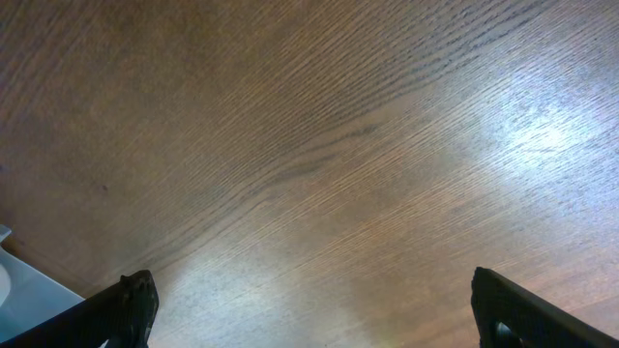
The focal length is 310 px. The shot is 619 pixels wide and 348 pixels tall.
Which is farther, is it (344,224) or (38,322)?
(38,322)

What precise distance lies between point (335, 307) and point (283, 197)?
0.146 meters

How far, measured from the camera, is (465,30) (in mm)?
187

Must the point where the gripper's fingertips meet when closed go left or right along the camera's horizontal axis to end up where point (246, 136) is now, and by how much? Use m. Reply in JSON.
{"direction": "left", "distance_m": 0.044}

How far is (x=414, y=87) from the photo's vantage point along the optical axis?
20.5 cm

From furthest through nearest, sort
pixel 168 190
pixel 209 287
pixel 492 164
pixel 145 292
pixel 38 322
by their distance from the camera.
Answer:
1. pixel 38 322
2. pixel 209 287
3. pixel 168 190
4. pixel 492 164
5. pixel 145 292

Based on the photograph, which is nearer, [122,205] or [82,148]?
[82,148]

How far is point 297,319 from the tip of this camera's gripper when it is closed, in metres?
0.272

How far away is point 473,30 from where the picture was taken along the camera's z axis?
18.7 cm

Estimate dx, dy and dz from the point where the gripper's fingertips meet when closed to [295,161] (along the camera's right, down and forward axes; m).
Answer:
(-0.008, -0.043, 0.143)

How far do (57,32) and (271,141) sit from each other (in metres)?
0.152

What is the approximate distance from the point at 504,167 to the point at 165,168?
0.259 meters

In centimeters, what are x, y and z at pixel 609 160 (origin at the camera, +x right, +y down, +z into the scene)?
(22.0, -0.9, 22.6)

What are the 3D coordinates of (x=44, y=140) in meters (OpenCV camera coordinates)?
(-0.202, -0.025, 0.239)

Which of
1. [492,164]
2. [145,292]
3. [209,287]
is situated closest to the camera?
[145,292]

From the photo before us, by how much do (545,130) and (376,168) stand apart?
118 mm

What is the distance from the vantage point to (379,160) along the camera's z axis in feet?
0.768

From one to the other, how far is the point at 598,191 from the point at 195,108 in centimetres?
30.9

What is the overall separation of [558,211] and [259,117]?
0.248 meters

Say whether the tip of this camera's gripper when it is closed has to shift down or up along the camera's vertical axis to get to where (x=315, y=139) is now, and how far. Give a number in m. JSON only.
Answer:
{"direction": "up", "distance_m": 0.059}

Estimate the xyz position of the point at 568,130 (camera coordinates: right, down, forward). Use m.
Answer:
(0.182, -0.030, 0.216)

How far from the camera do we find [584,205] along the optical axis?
24.7 cm

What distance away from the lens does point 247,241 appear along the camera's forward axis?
0.281 meters

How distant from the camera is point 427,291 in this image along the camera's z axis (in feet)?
1.002

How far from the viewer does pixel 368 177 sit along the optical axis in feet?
0.794

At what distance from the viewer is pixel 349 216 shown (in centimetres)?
26.2

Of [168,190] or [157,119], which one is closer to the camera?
[157,119]
